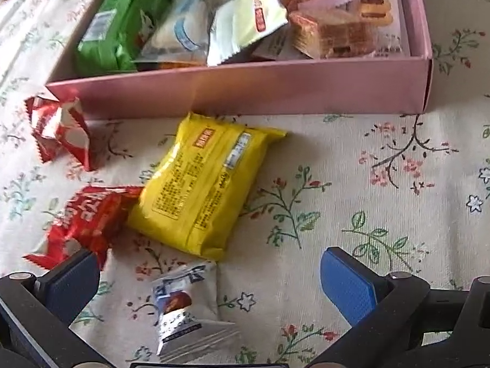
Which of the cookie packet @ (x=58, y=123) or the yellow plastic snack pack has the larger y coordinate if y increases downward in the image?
The yellow plastic snack pack

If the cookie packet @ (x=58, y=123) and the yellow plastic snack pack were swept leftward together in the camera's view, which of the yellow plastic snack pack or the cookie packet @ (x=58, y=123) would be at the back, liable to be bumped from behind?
The yellow plastic snack pack

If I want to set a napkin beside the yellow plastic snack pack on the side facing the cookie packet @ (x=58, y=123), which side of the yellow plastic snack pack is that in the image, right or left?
Left

